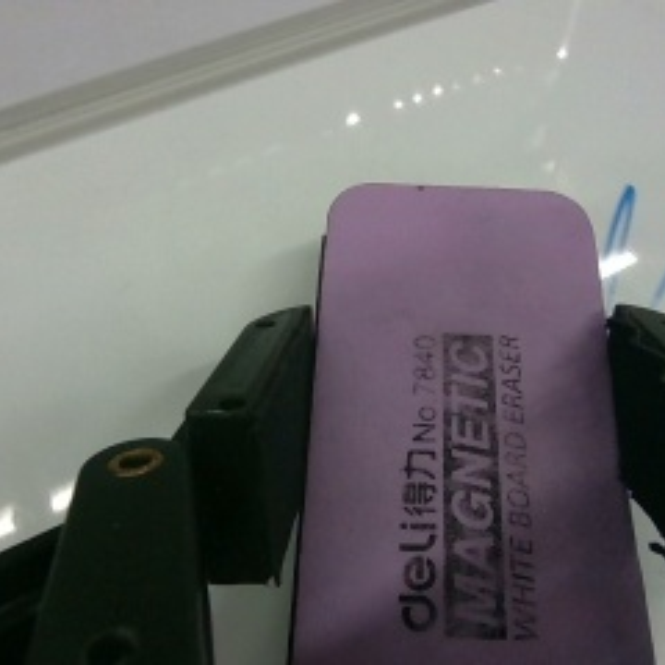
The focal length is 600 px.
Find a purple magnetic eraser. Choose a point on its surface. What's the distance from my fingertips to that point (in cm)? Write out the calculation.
Where the fingertips would meet: at (455, 373), depth ≈ 11.4 cm
Purple magnetic eraser: at (466, 558), depth ≈ 7.7 cm
Forward = object depth - fingertip depth = 7.7 - 11.4 = -3.7 cm
Right of the fingertips ≈ -0.2 cm
Down from the fingertips ≈ 2.1 cm
Total distance = sqrt(forward^2 + right^2 + down^2) = sqrt((-3.7)^2 + (-0.2)^2 + 2.1^2) = 4.3 cm
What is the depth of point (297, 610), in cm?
7.5
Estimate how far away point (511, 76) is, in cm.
16.7
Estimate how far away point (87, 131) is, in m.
0.156
